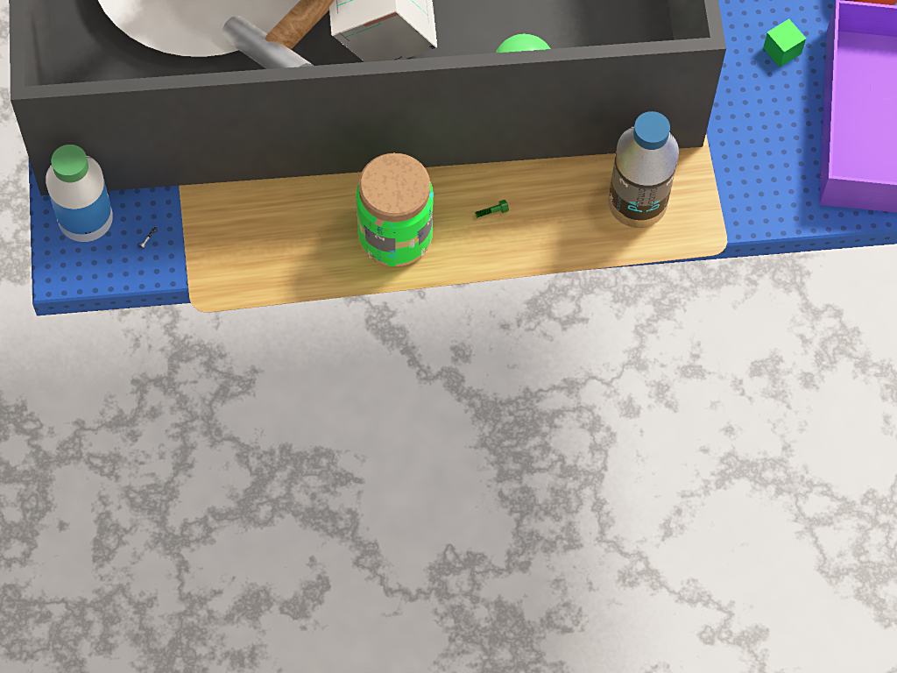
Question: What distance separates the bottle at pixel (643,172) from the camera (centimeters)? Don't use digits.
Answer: One hundred ninety-five centimetres.

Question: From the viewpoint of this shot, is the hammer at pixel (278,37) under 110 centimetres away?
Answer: No.

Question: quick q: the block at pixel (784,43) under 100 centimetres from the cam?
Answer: No.

